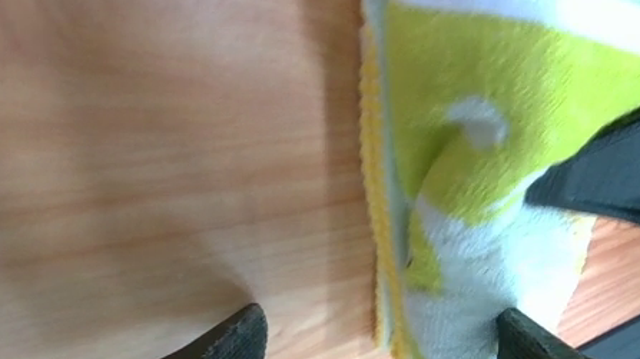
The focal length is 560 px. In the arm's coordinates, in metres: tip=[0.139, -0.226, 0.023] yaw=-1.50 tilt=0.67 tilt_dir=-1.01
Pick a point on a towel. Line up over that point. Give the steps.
Towel: pixel (526, 22)
Where the gripper would land: (338, 283)
Offset right in the picture ≈ 0.015 m
Offset up in the picture ≈ 0.077 m
Picture right, in the arm's axes = (cos(yaw), sin(yaw)) = (cos(-1.50), sin(-1.50)) = (0.071, -0.997)
Picture up, in the arm's axes = (-sin(yaw), cos(yaw)) = (0.997, 0.071)
Move = offset right · picture right + offset up · picture up = 0.015 · (0.071, -0.997) + 0.077 · (0.997, 0.071) = (0.078, -0.009) m
Goal = tip + move = (0.139, -0.226) + (0.078, -0.009) = (0.217, -0.235) m
Length of the move = √(0.078² + (-0.009)²) = 0.079 m
Already lined up (within 0.02 m)? 0.079 ≥ 0.02, so no
